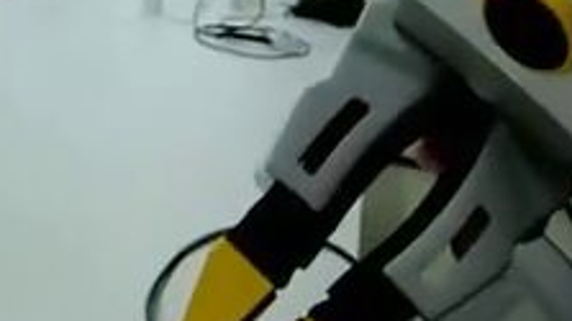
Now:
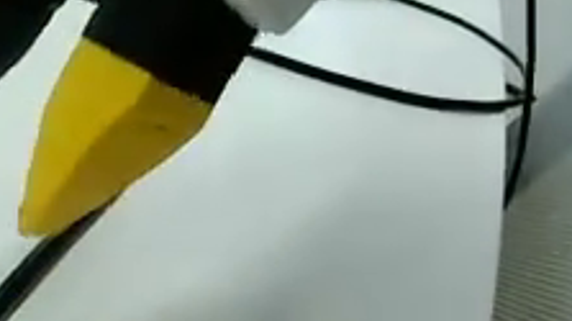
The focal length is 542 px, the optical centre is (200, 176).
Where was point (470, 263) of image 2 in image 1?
out of view
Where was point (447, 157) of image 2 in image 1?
out of view
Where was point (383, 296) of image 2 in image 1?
out of view
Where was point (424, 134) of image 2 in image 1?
out of view
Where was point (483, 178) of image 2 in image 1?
out of view
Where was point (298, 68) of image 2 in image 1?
out of view
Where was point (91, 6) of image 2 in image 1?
out of view
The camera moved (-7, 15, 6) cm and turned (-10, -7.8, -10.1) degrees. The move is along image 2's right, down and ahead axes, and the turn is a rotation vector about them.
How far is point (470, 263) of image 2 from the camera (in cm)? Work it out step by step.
In image 1: out of view, so can't triangulate
Estimated depth ≈ 20.5 cm
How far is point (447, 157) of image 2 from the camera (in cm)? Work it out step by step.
In image 1: out of view, so can't triangulate
Estimated depth ≈ 26.5 cm
